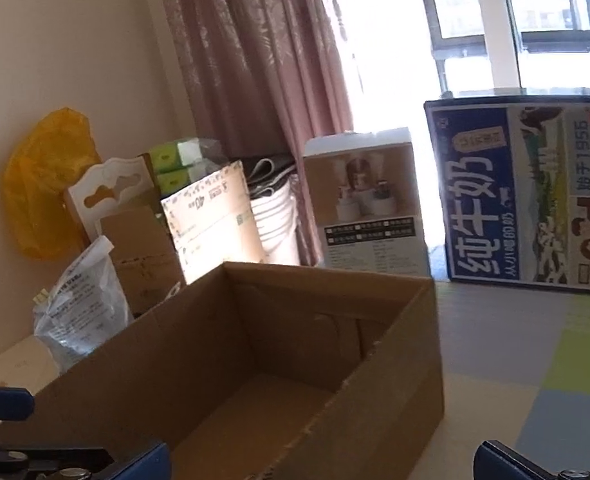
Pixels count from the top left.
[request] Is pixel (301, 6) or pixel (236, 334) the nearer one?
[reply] pixel (236, 334)
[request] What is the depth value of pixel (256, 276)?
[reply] about 432 millimeters
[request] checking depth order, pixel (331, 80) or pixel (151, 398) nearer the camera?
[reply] pixel (151, 398)
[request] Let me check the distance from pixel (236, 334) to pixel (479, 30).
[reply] about 2852 millimeters
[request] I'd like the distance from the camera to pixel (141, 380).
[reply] about 383 millimeters
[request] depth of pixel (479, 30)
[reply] about 2643 millimeters
